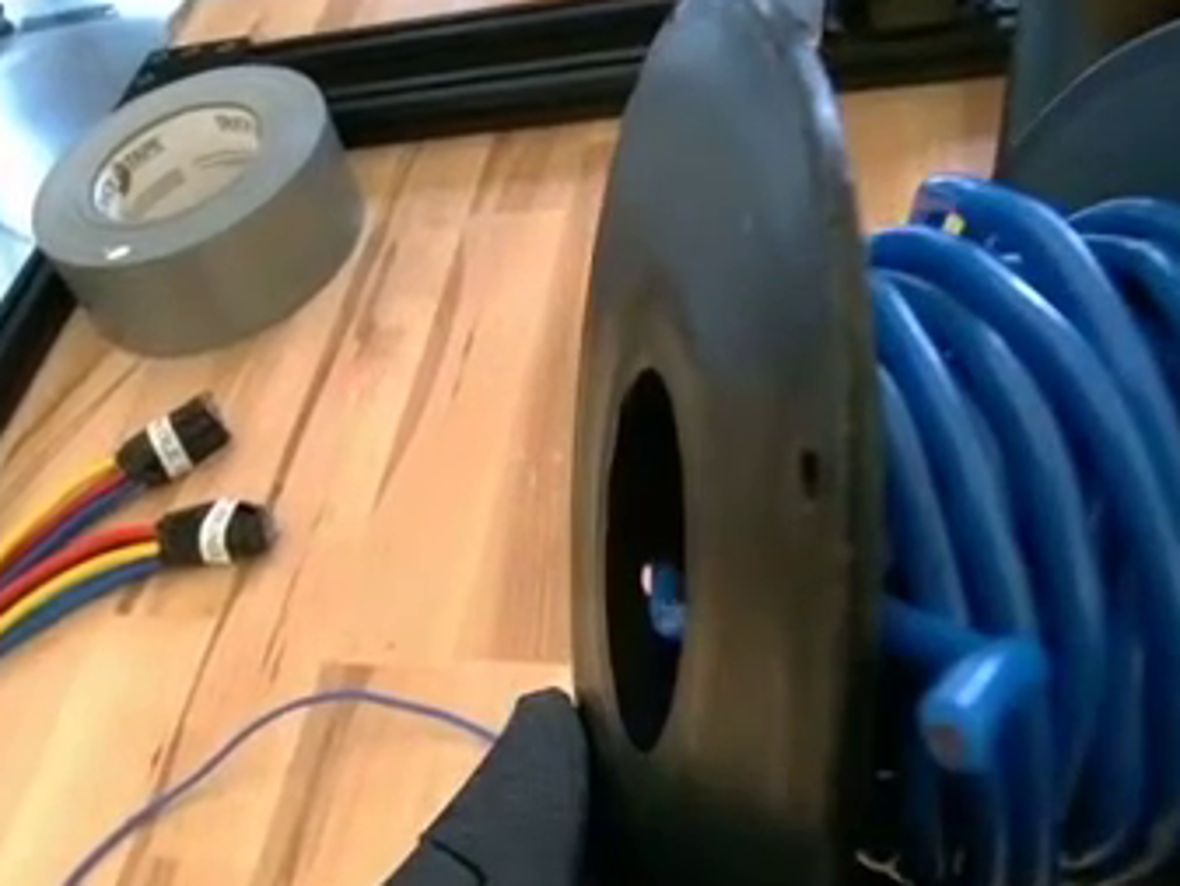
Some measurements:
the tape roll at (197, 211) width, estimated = 128 millimetres
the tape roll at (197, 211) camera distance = 455 millimetres
